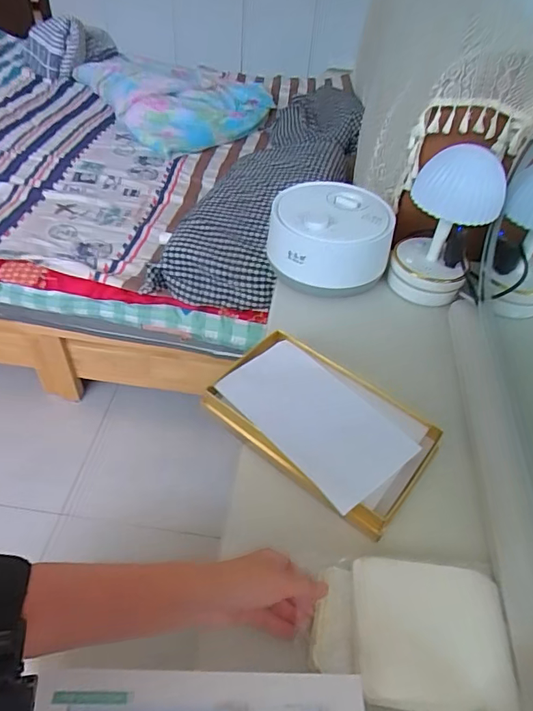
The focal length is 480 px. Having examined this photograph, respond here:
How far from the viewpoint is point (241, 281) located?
109.6 centimetres

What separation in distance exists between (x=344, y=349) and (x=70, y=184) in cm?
116.0

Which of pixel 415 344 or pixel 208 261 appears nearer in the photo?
pixel 415 344

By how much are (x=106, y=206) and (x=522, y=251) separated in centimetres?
118.1

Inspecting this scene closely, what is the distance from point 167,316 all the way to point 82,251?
34.8cm

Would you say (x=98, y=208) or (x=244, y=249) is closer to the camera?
(x=244, y=249)

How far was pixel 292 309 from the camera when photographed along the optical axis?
85.6cm

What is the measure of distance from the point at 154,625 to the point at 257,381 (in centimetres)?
34.8

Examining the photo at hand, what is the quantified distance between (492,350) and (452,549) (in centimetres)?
43.8

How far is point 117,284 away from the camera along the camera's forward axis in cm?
117.2

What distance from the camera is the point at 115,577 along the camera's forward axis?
36.3 cm

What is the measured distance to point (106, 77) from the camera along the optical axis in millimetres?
2020

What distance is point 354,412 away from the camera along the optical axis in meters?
0.61

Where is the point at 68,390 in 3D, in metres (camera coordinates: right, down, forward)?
(-0.673, 0.117, 1.635)

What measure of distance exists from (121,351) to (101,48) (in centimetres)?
164.3

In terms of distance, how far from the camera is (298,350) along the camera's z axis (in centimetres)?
68.0

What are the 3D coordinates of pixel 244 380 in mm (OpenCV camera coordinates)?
(-30, 34, 660)

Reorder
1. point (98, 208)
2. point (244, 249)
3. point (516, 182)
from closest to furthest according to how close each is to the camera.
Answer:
1. point (516, 182)
2. point (244, 249)
3. point (98, 208)

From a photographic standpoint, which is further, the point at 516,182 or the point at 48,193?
the point at 48,193

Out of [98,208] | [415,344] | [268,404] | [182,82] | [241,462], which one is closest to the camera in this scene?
[268,404]

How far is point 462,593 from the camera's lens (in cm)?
49.0

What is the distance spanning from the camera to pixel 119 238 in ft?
4.40

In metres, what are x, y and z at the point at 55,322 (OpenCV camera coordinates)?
(-0.552, -0.086, 1.253)
